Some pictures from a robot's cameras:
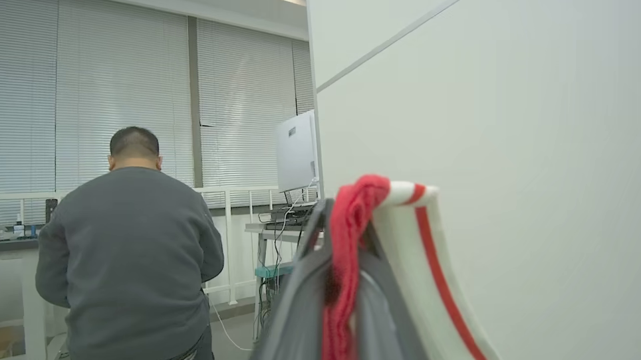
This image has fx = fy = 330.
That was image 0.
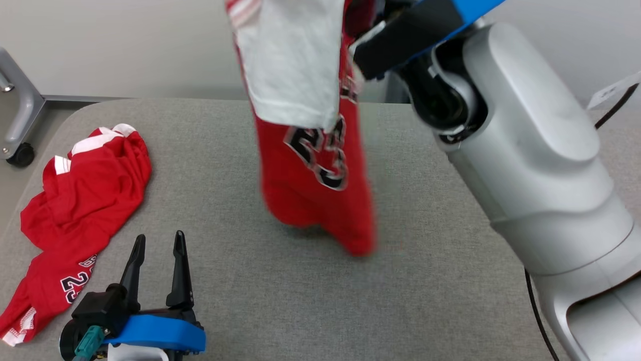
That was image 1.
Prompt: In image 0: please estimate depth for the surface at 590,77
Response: Roughly 0.36 m.

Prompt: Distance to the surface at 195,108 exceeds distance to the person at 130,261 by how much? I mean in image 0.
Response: Roughly 1.88 m.

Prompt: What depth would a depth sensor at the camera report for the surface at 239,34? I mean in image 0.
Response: Roughly 3.08 m.

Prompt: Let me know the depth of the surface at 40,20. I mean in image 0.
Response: Roughly 2.37 m.

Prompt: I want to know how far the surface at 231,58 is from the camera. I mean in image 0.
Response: Roughly 3.01 m.

